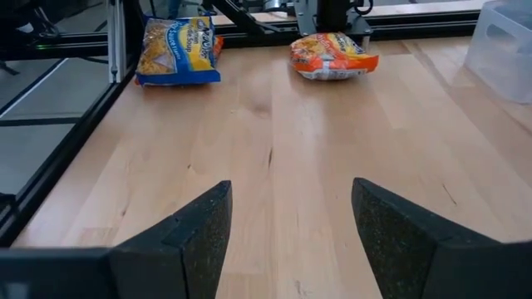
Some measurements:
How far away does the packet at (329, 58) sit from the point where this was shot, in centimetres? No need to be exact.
37

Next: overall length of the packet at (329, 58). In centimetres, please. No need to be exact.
12

